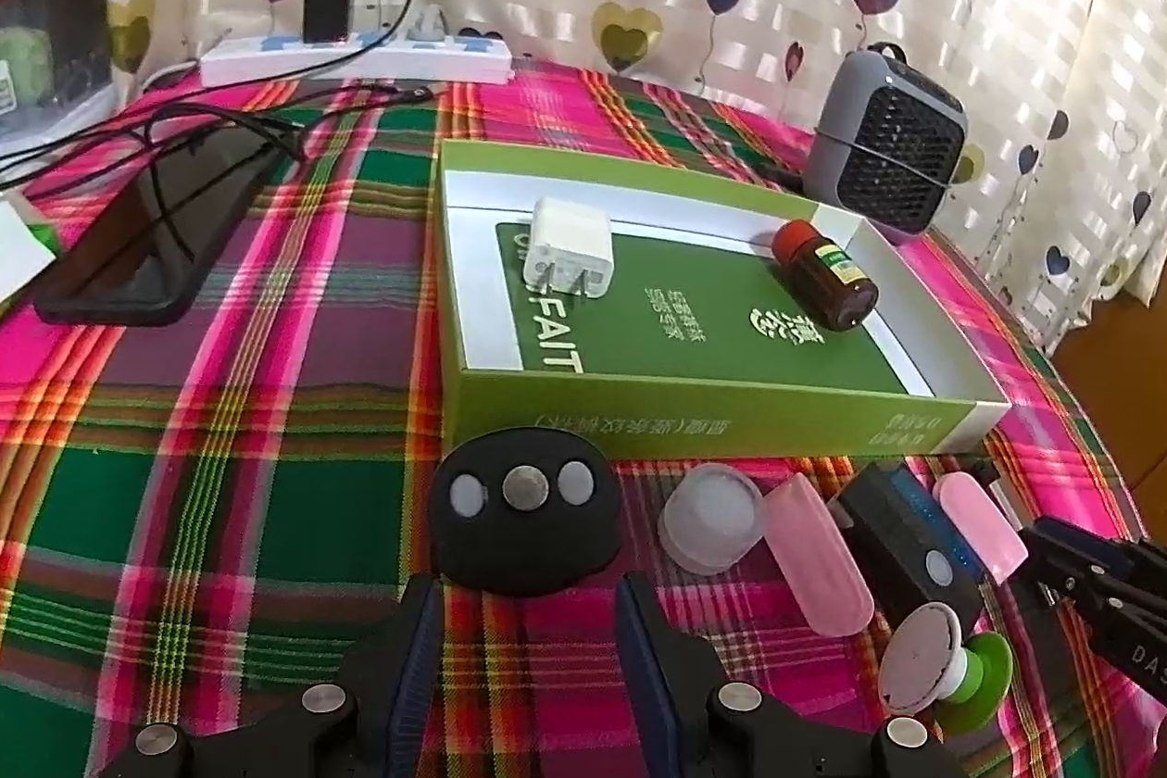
Suppose the red cap located at (795, 232) gets towed away from the white power strip. Which side of the red cap located at (795, 232) is at the back, right or left? left
To shrink the gap between the white plug adapter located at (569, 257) and the red cap located at (795, 232), which way in the picture should the white plug adapter be slid, right or left? right
Which side of the image is free of the white round lid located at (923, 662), left or right? left
Would the white power strip need a longer hook than the white plug adapter to pull it in to the camera? yes
If the white round lid were pushed a little toward the left edge of the frame, would it get farther from the centre? no
